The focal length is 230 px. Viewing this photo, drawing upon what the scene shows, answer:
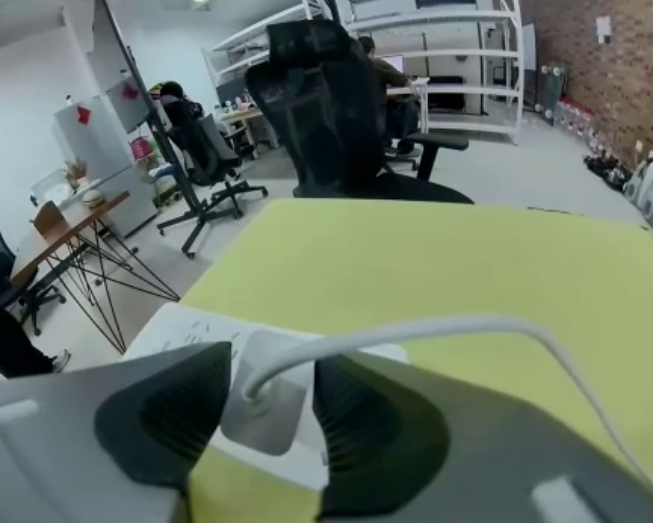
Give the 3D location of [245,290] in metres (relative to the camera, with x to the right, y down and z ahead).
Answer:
(-0.086, 0.033, 0.235)

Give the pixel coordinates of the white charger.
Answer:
[265,416]

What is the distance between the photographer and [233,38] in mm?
2155

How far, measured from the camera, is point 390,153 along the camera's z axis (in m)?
2.133

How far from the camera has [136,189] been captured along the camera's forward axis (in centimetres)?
183.3

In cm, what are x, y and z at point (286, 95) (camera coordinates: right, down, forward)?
(-11.1, -54.4, 62.4)

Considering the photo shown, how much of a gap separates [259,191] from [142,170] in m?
1.379

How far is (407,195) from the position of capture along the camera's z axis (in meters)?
0.814

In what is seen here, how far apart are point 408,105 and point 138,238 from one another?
9.002 ft

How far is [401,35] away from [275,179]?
3.320 meters

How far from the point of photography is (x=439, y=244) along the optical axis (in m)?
0.248

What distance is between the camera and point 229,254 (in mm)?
284

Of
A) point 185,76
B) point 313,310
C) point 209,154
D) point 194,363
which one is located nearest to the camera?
point 194,363

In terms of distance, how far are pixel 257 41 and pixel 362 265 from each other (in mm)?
4769

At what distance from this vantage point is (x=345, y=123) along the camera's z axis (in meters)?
0.758

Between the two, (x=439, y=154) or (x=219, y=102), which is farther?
(x=219, y=102)

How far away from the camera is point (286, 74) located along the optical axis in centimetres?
59.6

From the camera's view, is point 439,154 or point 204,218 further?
point 439,154
